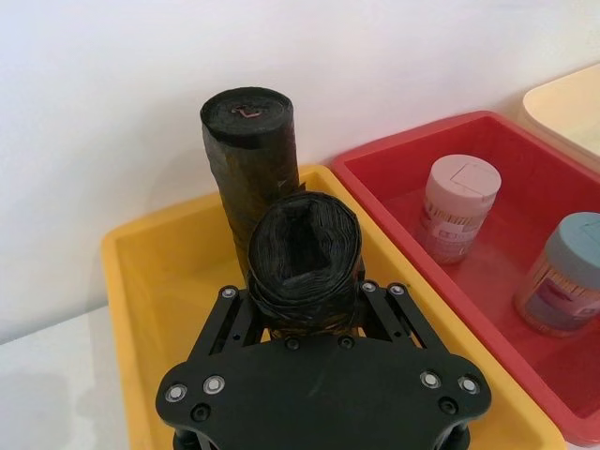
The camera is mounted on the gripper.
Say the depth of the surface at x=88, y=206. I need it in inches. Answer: It's roughly 9.5 in from the lens.
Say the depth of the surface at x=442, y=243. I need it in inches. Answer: It's roughly 11.9 in from the lens.
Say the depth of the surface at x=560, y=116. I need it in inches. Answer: It's roughly 16.7 in from the lens.
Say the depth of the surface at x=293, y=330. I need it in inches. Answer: It's roughly 5.5 in from the lens.
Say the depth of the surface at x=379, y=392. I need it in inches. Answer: It's roughly 4.0 in from the lens.
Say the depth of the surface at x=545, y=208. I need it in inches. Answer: It's roughly 13.0 in from the lens.
